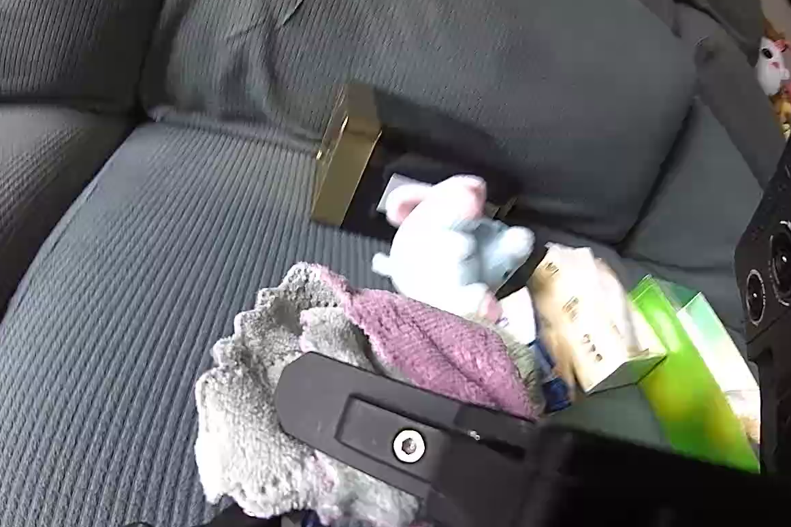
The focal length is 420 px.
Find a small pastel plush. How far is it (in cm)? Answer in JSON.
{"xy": [449, 259], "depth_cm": 26.4}
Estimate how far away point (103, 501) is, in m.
0.138
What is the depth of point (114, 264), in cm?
22.1
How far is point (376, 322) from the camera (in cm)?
11.5
